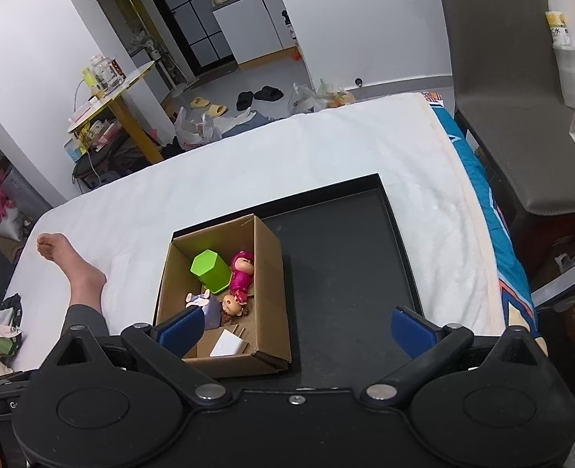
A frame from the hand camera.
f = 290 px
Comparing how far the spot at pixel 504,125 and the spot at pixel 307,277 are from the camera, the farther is the spot at pixel 504,125.
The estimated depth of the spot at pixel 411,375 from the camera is 6.0 cm.
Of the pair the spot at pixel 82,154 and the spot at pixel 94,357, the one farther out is the spot at pixel 82,154.
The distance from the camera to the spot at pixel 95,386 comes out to 5.1 cm.
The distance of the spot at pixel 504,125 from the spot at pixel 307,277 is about 58.4 cm.
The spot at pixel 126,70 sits 146.5 cm from the camera.
